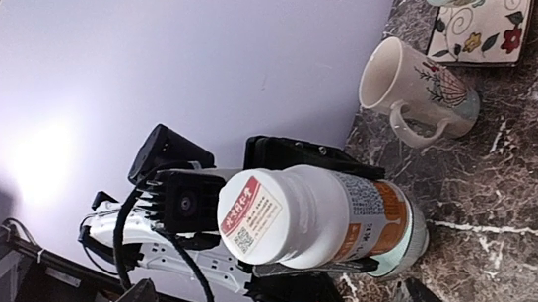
On the horizontal axis of the image, the mug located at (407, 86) is positioned relative to the gripper on the right.
Measured along the camera's axes, the move that sends the mug located at (407, 86) to where the flowered plate located at (484, 31) is comes to 14.2 centimetres right, 8.6 centimetres up and 4.4 centimetres forward.
